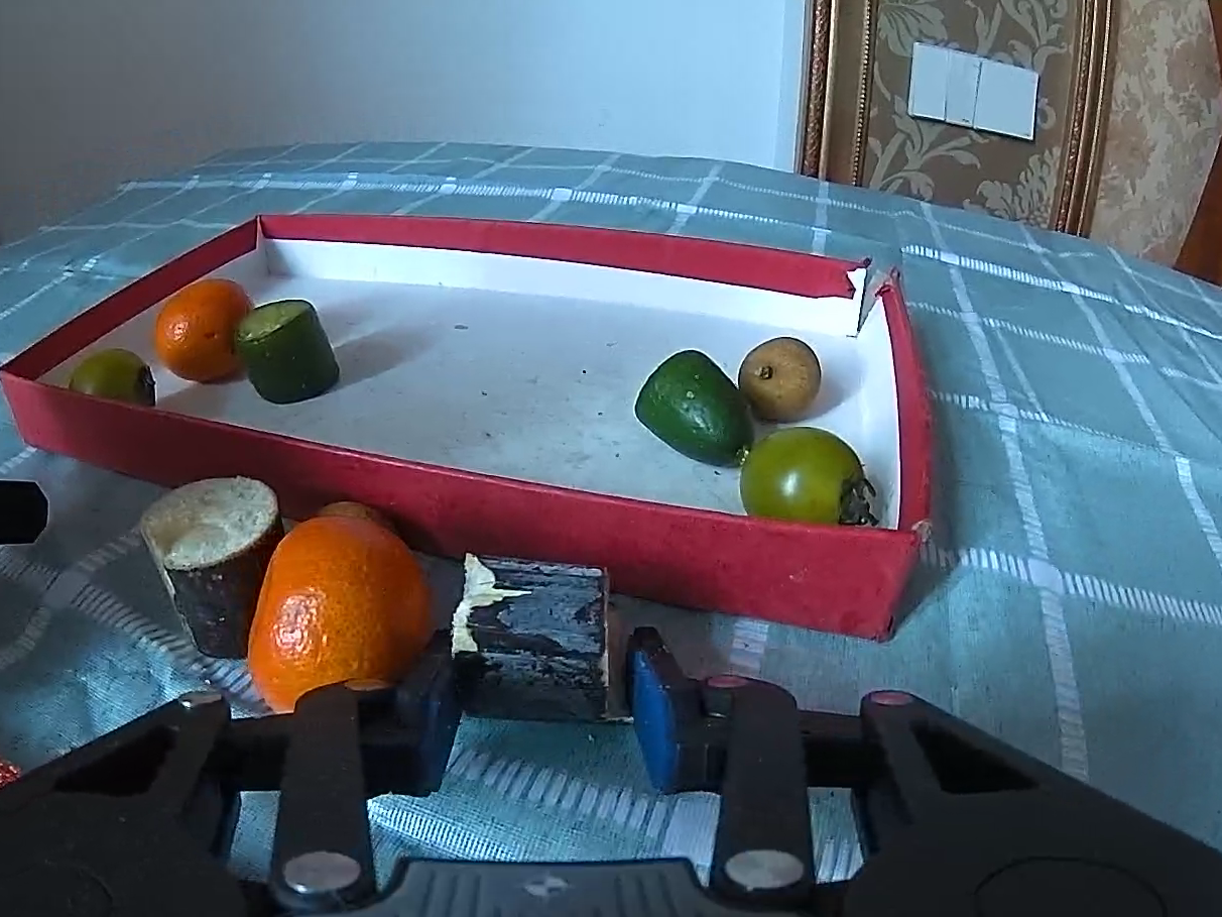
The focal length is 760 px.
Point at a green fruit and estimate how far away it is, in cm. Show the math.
Pixel: (689, 400)
Edges: (669, 445), (731, 380)
Span in the image = sqrt((731 - 669)^2 + (445 - 380)^2) = 90 px
Real span: about 2.8 cm
Depth = focal length * real span / span in the image = 760 * 2.8 / 90 = 23.6 cm
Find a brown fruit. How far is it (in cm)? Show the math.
Pixel: (778, 377)
Edges: (760, 344), (804, 414)
Span in the image = sqrt((804 - 760)^2 + (414 - 344)^2) = 83 px
Real span: about 2.8 cm
Depth = focal length * real span / span in the image = 760 * 2.8 / 83 = 25.6 cm
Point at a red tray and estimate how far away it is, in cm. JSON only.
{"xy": [548, 323], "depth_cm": 32.2}
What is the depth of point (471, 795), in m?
0.14
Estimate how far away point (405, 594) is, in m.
0.14
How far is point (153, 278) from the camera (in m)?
0.31
